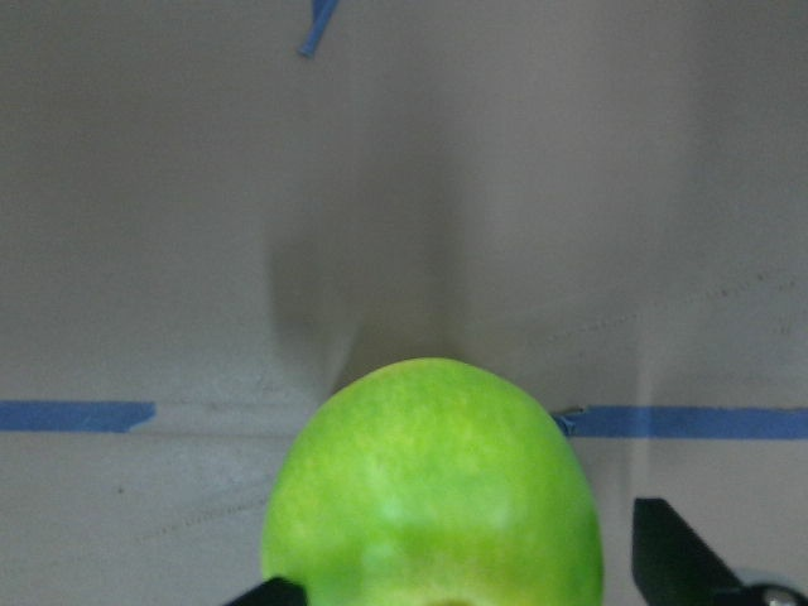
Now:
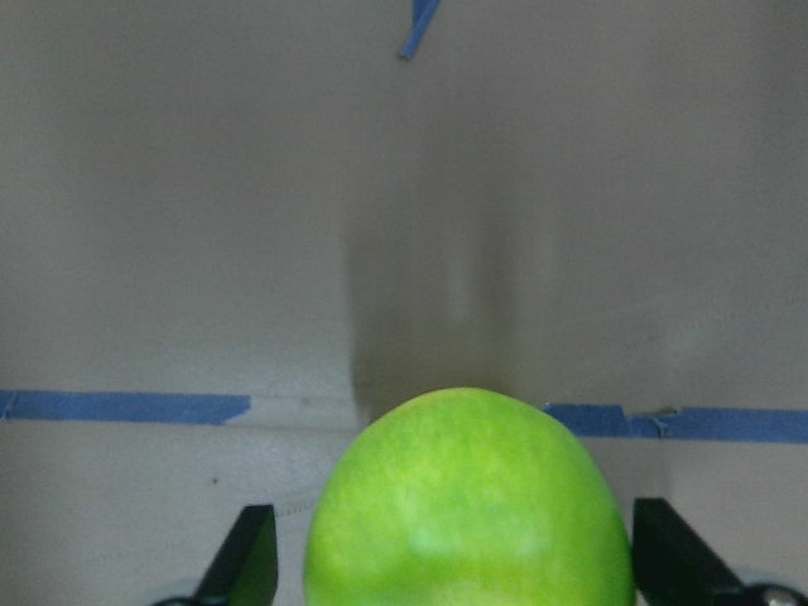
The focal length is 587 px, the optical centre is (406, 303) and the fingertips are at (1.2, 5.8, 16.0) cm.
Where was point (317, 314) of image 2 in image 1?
[225, 317]
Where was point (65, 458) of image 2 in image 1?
out of view
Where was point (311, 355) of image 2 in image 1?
[218, 359]
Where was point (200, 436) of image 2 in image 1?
[101, 444]
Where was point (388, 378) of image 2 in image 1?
[300, 382]
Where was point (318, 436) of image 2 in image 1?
[227, 442]
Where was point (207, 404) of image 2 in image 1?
[109, 411]
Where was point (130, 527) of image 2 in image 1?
[30, 540]
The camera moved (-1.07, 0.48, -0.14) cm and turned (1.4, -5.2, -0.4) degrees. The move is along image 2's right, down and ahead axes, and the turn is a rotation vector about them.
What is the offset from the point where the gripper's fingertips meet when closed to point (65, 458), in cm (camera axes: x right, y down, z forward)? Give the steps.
Same point in image 1: out of view, so can't triangulate
Estimated depth: about 19.4 cm
Right of the camera = (x - centre x) * depth / focal length = (65 - 406) * 19.4 / 587 = -11.3 cm
Down from the camera = (y - centre y) * depth / focal length = (458 - 303) * 19.4 / 587 = 5.1 cm
From the fingertips = (right, down, depth) - fingertips = (-11.3, 5.1, 19.4) - (1.2, 5.8, 16.0) = (-12.5, -0.7, 3.4) cm
If I closed now, would that point be between the fingertips? no
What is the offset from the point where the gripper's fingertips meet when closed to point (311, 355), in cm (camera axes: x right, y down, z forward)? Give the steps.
Same point in image 1: (218, 359)
Lens distortion: small
Without the rotation = (218, 359) rotated by (-1.4, 5.2, 0.4) degrees = (274, 371)
Shift in x = 274 - 311 = -37 px
Pixels from centre = 274 - 406 = -132 px
Depth = (focal length * move right - pixels from centre * move ahead) / shift = (587 * (-1.07) - (-132) * (-0.14)) / (-37) = (-628.09 - 18.48) / (-37) = -646.57 / (-37) = 17.5 cm
Right of the camera = (x - centre x) * depth / focal length = (311 - 406) * 17.5 / 587 = -2.8 cm
Down from the camera = (y - centre y) * depth / focal length = (355 - 303) * 17.5 / 587 = 1.6 cm
From the fingertips = (right, down, depth) - fingertips = (-2.8, 1.6, 17.5) - (1.2, 5.8, 16.0) = (-4.0, -4.2, 1.5) cm
If I closed now, would that point be between the fingertips? no
